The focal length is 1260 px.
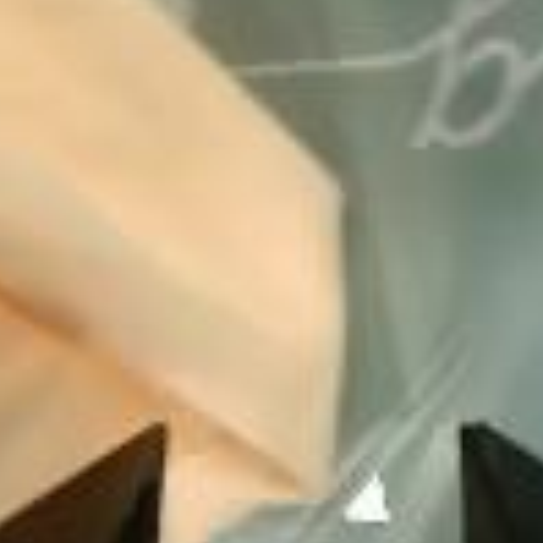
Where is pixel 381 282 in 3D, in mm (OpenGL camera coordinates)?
(18, -2, -210)

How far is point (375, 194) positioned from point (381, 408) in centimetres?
4.1

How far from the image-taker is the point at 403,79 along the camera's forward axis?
191mm

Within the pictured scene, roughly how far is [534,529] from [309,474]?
69 mm

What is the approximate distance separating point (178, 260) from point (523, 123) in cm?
6.0

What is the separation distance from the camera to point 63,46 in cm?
20.1

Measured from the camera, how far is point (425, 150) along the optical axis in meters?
0.20

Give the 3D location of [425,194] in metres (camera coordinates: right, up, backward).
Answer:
(0.024, 0.012, -0.198)

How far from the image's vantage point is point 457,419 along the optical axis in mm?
214

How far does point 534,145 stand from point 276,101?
0.04 metres

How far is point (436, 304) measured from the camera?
20.6cm

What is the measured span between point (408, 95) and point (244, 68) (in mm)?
29

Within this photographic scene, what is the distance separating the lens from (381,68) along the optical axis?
0.629 feet

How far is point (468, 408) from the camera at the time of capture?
0.21 m

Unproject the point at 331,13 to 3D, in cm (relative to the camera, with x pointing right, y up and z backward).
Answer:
(0.9, 4.0, -19.2)

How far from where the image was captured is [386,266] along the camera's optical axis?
20.8 cm

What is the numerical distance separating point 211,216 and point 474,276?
0.143 feet

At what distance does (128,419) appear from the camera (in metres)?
0.22
